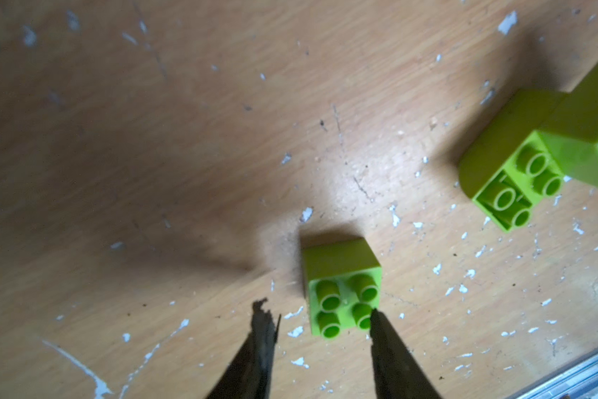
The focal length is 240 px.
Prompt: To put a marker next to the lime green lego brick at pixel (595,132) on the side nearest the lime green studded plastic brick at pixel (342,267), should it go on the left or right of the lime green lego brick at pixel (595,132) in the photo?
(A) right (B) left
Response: (B) left

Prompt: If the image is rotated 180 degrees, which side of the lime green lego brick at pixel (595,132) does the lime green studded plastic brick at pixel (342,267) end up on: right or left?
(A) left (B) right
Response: (B) right

